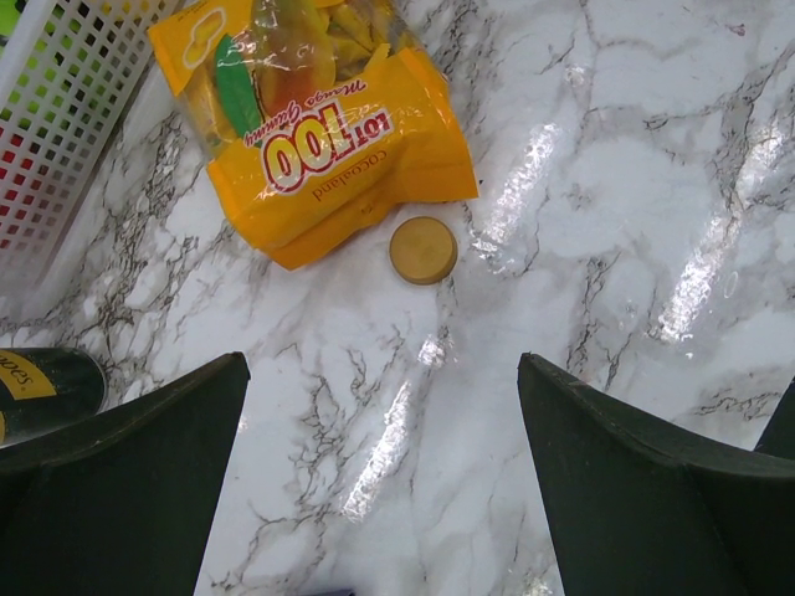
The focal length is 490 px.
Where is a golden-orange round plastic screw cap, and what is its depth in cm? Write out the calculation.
Pixel: (424, 248)
Endpoints: (423, 216), (423, 284)
Apparent size = 284 − 216 = 68 px
Physical size ≈ 4.1 cm
Distance = focal length × physical size ÷ apparent size = 490 × 4.1 ÷ 68 = 29.5 cm
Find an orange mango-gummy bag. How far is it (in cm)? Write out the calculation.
Pixel: (316, 102)
Endpoints: (208, 150), (429, 62)
Apparent size = √((429 − 208)² + (150 − 62)²) = 238 px
Physical size ≈ 12.5 cm
Distance = focal length × physical size ÷ apparent size = 490 × 12.5 ÷ 238 = 25.7 cm
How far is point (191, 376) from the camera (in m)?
0.12
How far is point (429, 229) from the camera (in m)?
0.29
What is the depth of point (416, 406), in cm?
28.9
